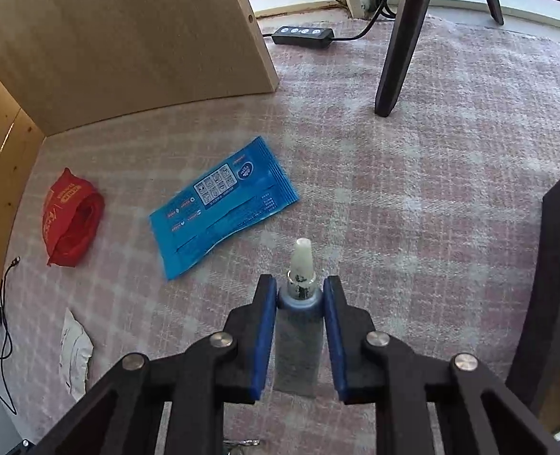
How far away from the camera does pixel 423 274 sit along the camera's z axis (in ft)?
0.542

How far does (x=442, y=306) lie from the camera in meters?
0.155

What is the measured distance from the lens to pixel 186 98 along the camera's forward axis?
0.284 meters

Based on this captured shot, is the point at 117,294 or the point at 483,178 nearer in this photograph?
the point at 483,178

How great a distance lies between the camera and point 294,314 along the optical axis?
0.118 m

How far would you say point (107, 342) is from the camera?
0.795 ft

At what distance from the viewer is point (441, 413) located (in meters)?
0.063

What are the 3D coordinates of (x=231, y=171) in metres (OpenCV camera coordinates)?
(-0.040, -0.045, 0.234)

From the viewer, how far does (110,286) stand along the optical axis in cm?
25.9

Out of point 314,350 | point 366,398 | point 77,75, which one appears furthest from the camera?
point 77,75

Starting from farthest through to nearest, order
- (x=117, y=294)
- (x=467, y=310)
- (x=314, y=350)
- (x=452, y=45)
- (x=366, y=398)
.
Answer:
(x=117, y=294) → (x=452, y=45) → (x=467, y=310) → (x=314, y=350) → (x=366, y=398)

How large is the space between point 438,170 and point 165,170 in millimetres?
241

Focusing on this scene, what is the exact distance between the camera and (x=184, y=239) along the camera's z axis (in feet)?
0.762

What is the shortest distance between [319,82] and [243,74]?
0.068 metres

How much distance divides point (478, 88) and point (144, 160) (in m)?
0.329

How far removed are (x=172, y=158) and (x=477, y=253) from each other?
10.73 inches

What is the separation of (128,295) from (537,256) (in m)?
0.330

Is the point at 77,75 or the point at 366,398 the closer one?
the point at 366,398

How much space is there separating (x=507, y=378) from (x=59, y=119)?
0.660 meters

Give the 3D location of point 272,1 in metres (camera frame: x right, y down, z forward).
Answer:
(-0.014, -0.269, 0.277)

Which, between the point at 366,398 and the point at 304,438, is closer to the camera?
the point at 366,398

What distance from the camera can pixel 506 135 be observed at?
0.534 ft

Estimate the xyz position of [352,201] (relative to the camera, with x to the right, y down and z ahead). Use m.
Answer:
(0.049, -0.017, 0.195)
